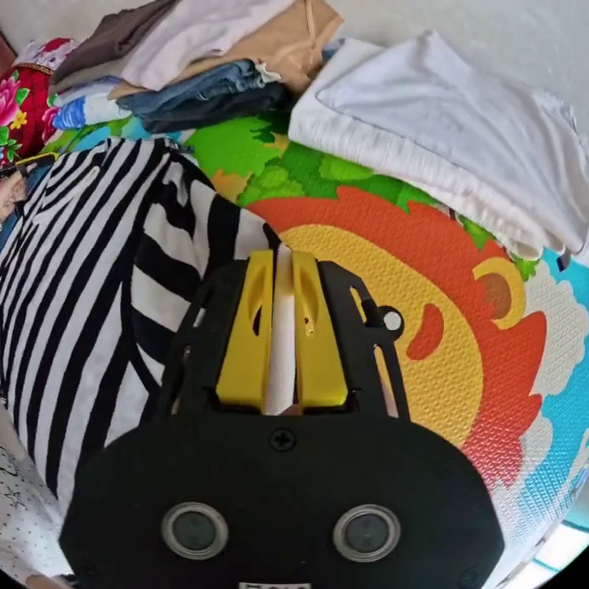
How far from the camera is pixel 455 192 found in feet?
0.740

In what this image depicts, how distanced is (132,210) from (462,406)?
500 mm

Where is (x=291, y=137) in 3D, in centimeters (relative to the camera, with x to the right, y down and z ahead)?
(-0.3, -19.7, 26.3)

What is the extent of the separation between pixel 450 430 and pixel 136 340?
14.04 inches

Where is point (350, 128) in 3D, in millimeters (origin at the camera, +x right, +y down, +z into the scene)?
(70, -194, 239)

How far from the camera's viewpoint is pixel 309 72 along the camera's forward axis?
0.263 m

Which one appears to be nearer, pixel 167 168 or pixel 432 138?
pixel 432 138

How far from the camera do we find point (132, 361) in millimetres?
249

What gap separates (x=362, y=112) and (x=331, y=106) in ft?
0.132

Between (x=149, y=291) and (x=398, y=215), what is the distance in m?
0.316

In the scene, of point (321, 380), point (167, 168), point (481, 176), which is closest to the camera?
point (321, 380)

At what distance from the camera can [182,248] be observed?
10.60 inches

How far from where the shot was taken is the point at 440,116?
0.217m

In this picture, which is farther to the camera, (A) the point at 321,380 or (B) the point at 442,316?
(B) the point at 442,316

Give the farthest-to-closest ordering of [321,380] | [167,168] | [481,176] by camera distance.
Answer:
[167,168], [481,176], [321,380]

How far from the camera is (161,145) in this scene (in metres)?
0.337

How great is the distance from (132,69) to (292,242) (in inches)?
18.04

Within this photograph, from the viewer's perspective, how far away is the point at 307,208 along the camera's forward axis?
28.6 cm

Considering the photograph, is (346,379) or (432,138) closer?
(346,379)

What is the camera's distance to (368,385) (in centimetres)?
6.7

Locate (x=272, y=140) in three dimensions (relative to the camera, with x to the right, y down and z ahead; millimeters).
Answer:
(-33, -237, 324)

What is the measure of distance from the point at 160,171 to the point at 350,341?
39.9 cm

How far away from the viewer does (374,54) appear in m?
0.264
